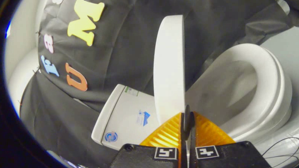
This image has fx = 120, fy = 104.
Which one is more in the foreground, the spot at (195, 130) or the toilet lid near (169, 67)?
spot at (195, 130)

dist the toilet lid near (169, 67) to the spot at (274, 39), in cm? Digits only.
85.4

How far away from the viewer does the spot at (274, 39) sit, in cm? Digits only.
41.0

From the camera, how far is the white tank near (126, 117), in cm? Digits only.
49.8

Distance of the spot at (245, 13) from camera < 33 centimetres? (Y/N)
N

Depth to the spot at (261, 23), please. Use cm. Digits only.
43.8

